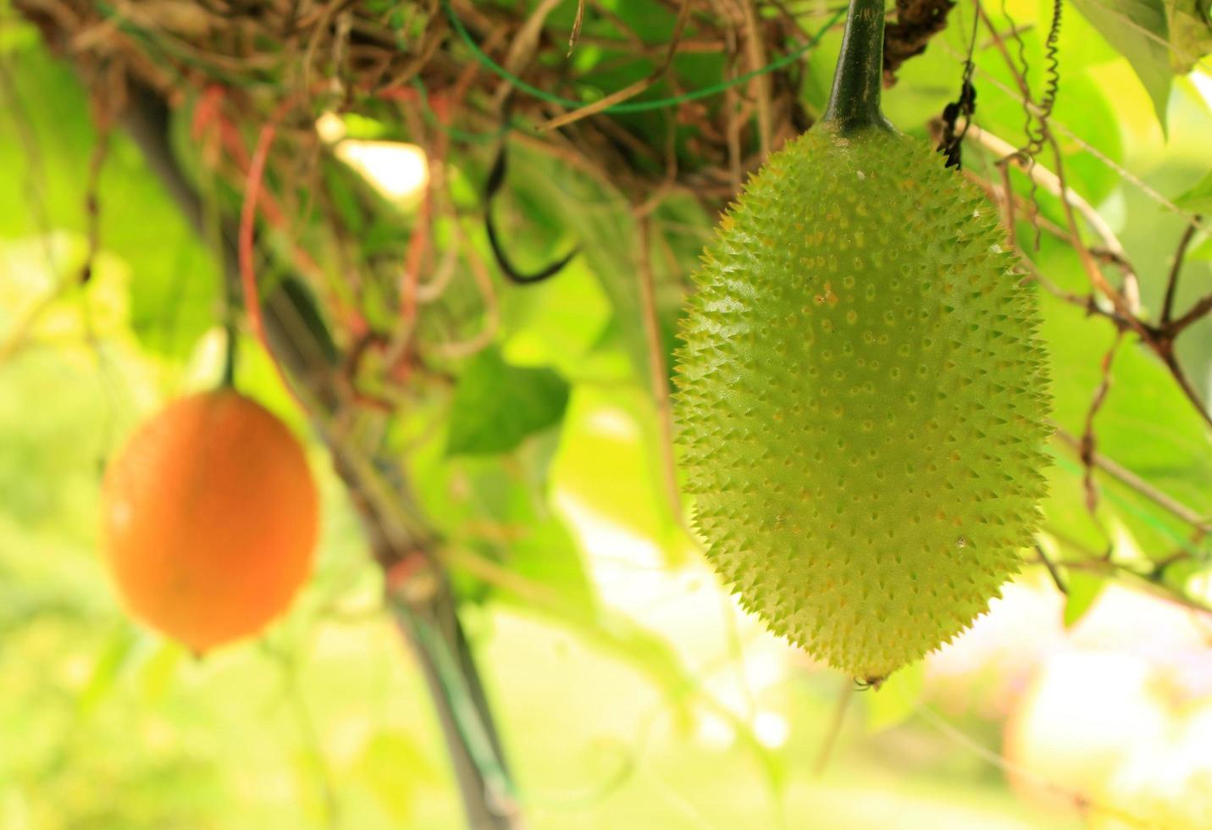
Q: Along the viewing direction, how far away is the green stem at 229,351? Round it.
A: About 79 centimetres.
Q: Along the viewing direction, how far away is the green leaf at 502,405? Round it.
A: About 74 centimetres.
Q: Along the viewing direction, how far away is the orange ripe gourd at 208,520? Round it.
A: About 73 centimetres.
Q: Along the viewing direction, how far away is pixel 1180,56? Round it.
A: About 52 centimetres.
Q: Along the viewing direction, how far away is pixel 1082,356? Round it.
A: About 64 centimetres.
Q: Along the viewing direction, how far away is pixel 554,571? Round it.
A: About 88 centimetres.
